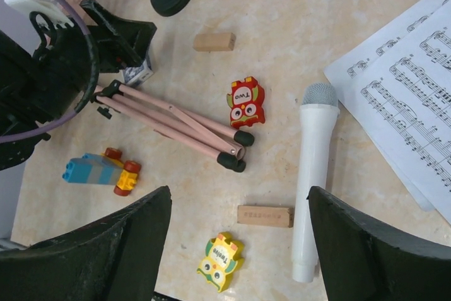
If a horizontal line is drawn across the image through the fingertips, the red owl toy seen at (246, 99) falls above it.
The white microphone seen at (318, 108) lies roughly 19.7 cm from the fingertips.
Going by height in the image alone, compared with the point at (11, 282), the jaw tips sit higher.
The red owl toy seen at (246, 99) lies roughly 26.4 cm from the fingertips.
